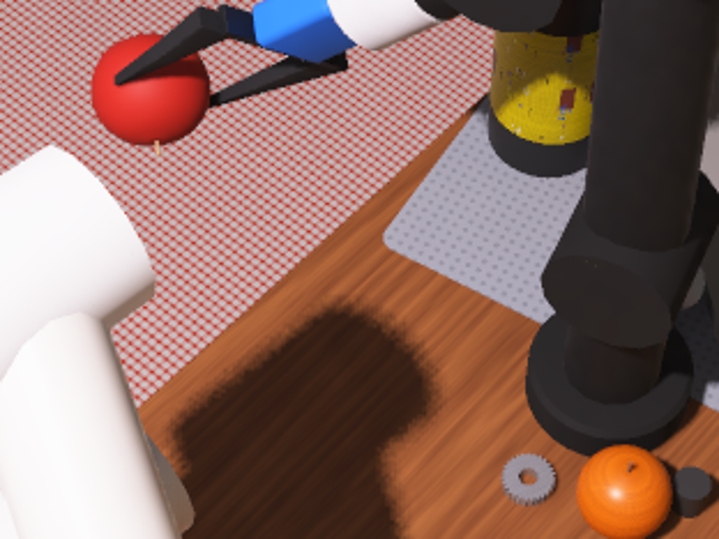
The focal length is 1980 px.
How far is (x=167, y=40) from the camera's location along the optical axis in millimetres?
1218

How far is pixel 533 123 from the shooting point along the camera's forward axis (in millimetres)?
1392

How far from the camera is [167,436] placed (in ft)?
4.332

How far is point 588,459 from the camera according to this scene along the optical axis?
1.307 metres

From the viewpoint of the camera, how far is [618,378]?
4.144 ft
